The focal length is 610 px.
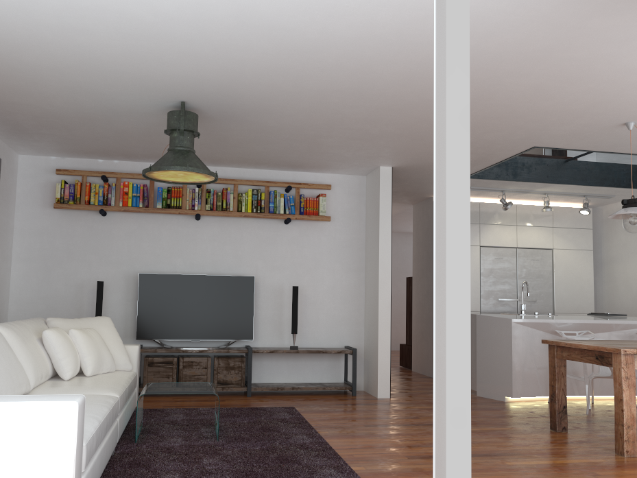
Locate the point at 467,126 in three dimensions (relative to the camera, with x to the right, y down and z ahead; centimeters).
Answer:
(51, -38, 208)

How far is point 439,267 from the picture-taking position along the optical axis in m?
2.06

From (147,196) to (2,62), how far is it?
9.09 feet

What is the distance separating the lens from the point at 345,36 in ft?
11.2

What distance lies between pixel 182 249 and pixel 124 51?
3302 mm

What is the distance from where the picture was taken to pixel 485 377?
669 centimetres

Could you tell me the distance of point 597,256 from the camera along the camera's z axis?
360 inches

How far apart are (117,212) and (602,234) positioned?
6.86 meters

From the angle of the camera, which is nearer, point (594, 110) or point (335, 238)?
point (594, 110)

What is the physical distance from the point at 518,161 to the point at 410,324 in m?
3.18

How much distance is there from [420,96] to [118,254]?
382 centimetres

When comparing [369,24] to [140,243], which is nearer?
[369,24]

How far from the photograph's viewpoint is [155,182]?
6.73m

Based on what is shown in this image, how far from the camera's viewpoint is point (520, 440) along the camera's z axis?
4.61 m

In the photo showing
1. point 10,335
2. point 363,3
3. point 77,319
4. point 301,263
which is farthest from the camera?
point 301,263

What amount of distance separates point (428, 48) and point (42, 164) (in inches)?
183

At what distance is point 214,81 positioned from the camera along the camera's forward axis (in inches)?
164

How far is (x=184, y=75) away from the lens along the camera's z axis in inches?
160

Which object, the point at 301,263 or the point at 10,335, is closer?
the point at 10,335

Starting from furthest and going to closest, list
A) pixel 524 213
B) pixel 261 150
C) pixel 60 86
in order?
pixel 524 213, pixel 261 150, pixel 60 86

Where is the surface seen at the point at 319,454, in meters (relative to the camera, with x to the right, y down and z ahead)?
(0.00, 1.41, 3.98)

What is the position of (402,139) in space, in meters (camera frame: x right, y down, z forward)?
(0.77, -0.91, 5.59)

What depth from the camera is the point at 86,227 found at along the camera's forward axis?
6.53 meters
